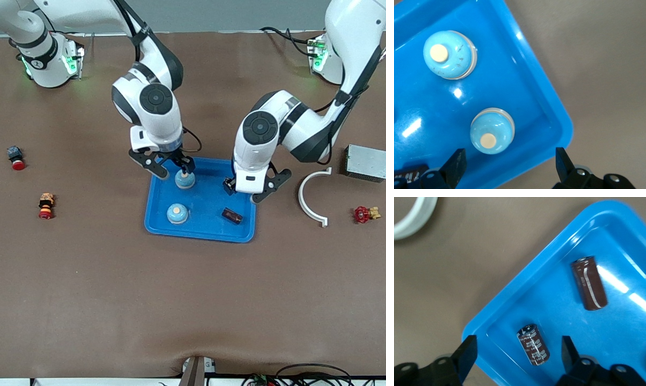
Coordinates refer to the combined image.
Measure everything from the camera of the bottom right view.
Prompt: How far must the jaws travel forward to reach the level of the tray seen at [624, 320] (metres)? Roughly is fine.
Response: 0.06

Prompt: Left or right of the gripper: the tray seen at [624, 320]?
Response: right

